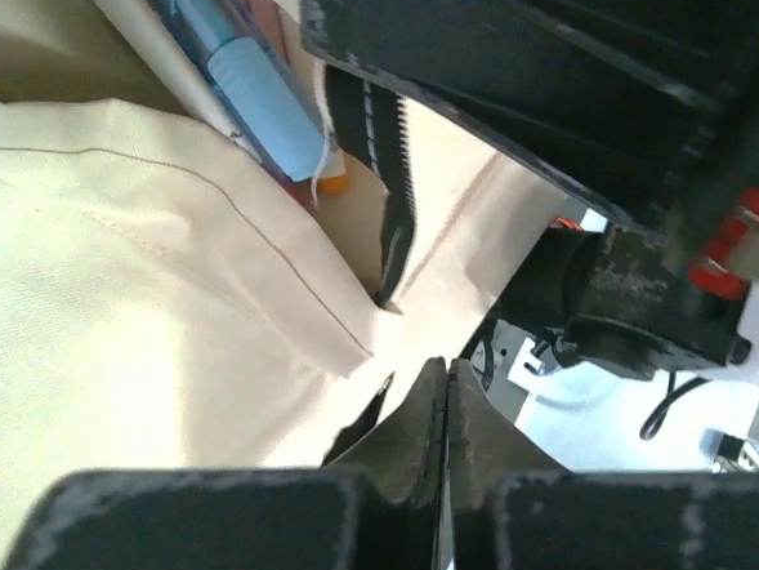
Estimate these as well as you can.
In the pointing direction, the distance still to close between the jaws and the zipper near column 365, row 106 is 29 mm.
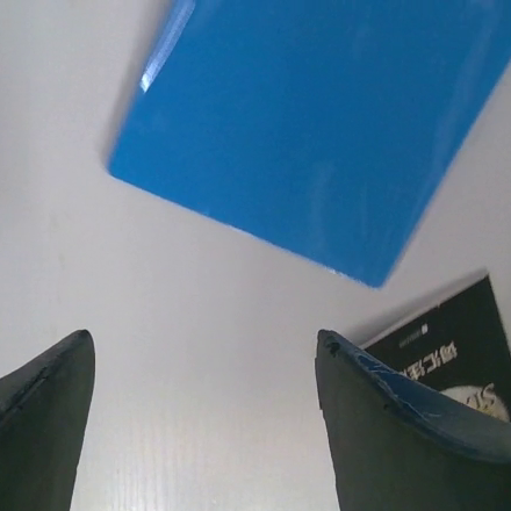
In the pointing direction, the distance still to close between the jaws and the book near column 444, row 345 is 75 mm.
